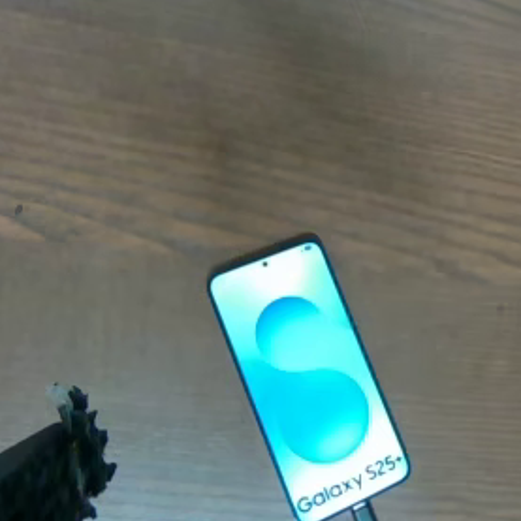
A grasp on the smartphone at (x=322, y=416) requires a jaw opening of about 0.07 metres.
